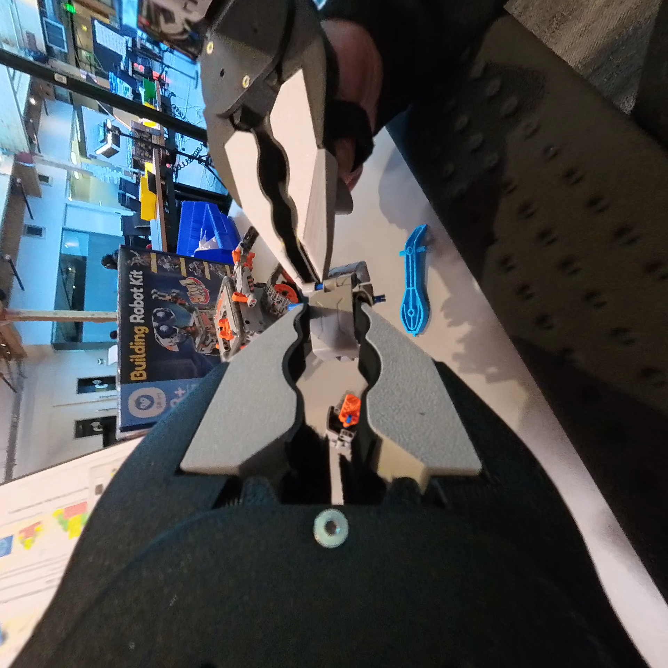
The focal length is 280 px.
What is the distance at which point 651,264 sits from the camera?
0.13 m

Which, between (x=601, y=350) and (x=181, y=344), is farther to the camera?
(x=181, y=344)

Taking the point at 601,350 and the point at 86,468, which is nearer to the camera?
the point at 601,350

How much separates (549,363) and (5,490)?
2.238ft

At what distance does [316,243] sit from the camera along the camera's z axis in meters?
0.15

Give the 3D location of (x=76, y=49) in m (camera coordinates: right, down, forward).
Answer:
(-4.227, -4.665, 4.592)

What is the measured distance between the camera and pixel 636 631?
14.7cm

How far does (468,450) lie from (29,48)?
8212mm

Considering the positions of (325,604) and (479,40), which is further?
(479,40)

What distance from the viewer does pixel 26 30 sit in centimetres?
444.4

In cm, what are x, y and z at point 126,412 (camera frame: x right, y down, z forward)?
(-27.6, 10.5, 37.4)

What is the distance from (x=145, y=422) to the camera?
1.249 feet

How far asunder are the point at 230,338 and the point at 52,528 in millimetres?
356

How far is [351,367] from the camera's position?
33.3 centimetres

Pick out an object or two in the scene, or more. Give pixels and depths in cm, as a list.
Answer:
- black studded mat (560, 216): 15.7 cm
- printed kit box (162, 336): 44.8 cm
- worktop (383, 202): 29.2 cm
- grey brick assembly (334, 325): 14.1 cm

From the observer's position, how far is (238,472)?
0.06m

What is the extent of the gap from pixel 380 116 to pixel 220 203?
2956 mm

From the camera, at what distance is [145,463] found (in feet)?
0.21
